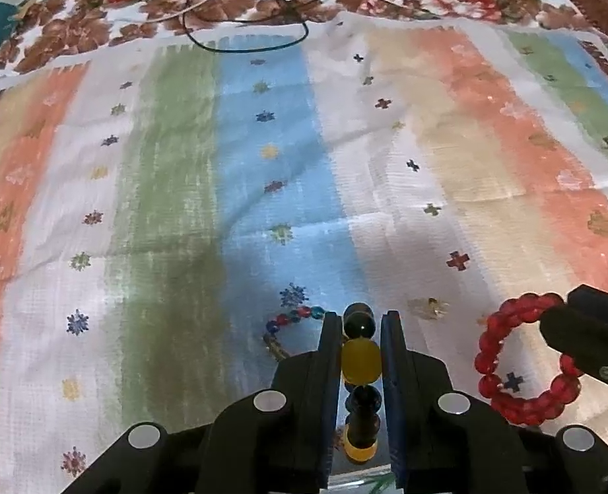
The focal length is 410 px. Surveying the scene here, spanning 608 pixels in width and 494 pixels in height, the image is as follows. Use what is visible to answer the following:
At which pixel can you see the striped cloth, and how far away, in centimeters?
[169,187], 38.8 centimeters

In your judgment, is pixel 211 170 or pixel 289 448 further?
pixel 211 170

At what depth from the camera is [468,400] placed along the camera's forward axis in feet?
0.247

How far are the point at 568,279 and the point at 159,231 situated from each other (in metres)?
0.378

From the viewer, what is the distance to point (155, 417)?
0.843ft

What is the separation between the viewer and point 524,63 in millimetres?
548

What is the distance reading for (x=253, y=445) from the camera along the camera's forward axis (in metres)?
0.069

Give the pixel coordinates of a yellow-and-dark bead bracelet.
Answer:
[360,362]

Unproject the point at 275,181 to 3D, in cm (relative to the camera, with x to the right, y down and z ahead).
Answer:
(-2.8, -6.3, 38.8)

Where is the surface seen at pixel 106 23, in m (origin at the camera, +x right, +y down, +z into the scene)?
(-0.381, -0.399, 0.605)

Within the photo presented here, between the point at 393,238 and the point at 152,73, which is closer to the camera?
the point at 393,238

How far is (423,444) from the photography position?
69 millimetres

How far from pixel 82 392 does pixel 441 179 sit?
0.376m

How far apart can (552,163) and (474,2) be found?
18.46 inches

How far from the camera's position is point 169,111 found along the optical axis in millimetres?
458

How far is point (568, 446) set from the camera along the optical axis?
58 millimetres

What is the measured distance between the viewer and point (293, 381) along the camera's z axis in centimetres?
9.3

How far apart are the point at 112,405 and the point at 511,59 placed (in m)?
0.703

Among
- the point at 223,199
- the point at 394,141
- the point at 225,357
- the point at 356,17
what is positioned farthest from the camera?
the point at 356,17
